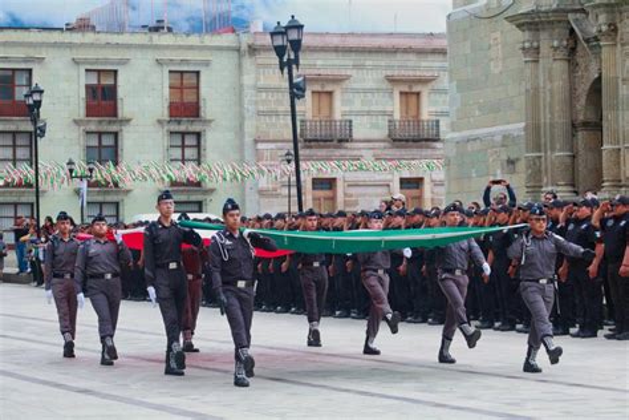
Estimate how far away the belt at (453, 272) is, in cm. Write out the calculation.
Edges: (439, 271), (466, 273)
Real span ≈ 33.0 cm
Span in pixels = sqrt((466 - 439)^2 + (273 - 271)^2) = 27 px
Focal length ≈ 1640 px
Distance = focal length * real span / span in pixels = 1640 * 33.0 / 27 = 2004.4 cm
